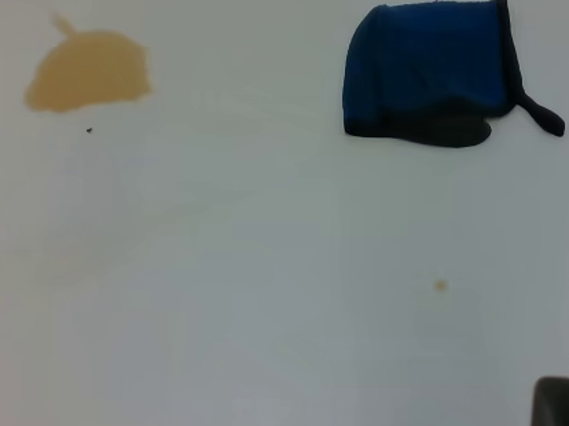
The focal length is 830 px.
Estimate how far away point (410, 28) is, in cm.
61.2
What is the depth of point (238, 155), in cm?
57.1
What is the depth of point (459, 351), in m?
0.494
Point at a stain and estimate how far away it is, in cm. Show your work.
Pixel: (98, 66)
Endpoints: (42, 61), (149, 93)
Apparent span = sqrt((149 - 42)^2 + (93 - 61)^2) = 112 px
True span: about 8.6 cm
Depth = focal length * true span / apparent span = 830 * 8.6 / 112 = 63.7 cm
